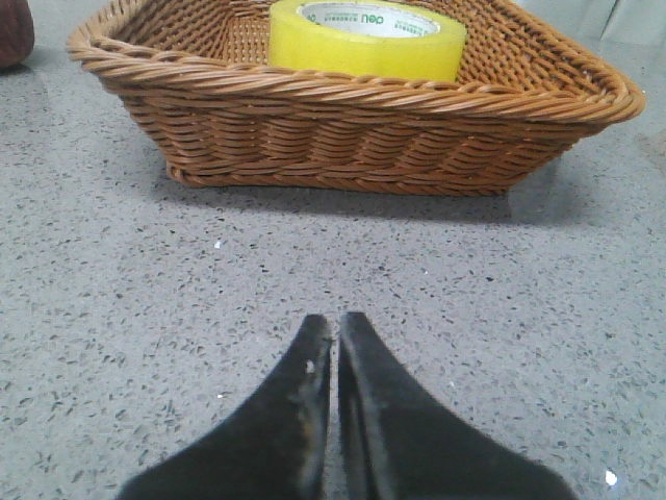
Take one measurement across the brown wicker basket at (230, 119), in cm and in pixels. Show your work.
Physical span ≈ 21.4 cm
Opposite edges: (121, 97), (643, 97)
Apparent span = 643 - 121 = 522 px
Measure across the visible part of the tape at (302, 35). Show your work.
Physical span ≈ 10.2 cm
Opposite edges: (270, 30), (463, 44)
Apparent span = √((463 - 270)² + (44 - 30)²) = 194 px
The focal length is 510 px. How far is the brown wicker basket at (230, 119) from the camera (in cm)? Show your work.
Distance from the camera = focal length · physical span / apparent span = 510 · 21.4 / 522 = 20.9 cm
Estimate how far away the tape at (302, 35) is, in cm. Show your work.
Distance from the camera = focal length · physical span / apparent span = 510 · 10.2 / 194 = 26.8 cm
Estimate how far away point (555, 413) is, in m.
0.162
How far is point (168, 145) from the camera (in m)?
0.228
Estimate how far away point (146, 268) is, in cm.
19.6
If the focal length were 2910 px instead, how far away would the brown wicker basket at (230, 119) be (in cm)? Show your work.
Distance from the camera = focal length · physical span / apparent span = 2910 · 21.4 / 522 = 119.3 cm
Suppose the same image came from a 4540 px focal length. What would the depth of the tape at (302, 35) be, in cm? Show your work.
Distance from the camera = focal length · physical span / apparent span = 4540 · 10.2 / 194 = 238.7 cm
